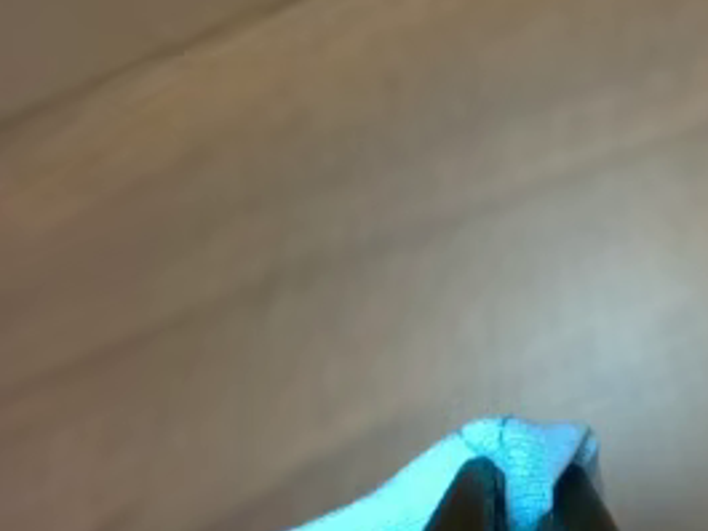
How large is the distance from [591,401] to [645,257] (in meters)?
0.078

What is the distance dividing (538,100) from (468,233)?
0.277 feet

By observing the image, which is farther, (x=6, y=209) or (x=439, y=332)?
(x=6, y=209)

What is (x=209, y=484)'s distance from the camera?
49.2 centimetres

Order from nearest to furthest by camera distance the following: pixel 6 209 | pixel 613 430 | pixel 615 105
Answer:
pixel 613 430
pixel 615 105
pixel 6 209

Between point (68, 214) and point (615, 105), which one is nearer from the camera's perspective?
point (615, 105)

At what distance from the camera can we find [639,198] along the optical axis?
0.438m

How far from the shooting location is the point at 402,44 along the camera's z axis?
1.664ft

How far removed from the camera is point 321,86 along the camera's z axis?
0.519 metres

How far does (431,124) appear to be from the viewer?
49.0 cm

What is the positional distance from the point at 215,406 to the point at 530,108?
23.7 centimetres

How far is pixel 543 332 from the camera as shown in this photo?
44.2 cm

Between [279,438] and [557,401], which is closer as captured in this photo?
[557,401]

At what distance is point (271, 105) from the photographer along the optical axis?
529mm

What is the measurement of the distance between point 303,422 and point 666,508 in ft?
0.630

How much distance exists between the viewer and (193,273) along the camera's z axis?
52.2 centimetres

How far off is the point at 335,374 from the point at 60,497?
168 mm

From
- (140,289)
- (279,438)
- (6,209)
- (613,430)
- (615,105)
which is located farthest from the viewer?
(6,209)

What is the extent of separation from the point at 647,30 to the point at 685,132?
64mm

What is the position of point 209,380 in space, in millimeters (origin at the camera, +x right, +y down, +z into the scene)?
(-75, 62, 504)

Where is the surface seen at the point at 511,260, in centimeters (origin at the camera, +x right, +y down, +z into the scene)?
(8.5, -0.3, 45.6)

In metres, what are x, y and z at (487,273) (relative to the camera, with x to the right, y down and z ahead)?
(0.072, 0.004, 0.460)

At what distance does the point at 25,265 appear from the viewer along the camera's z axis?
1.850 feet
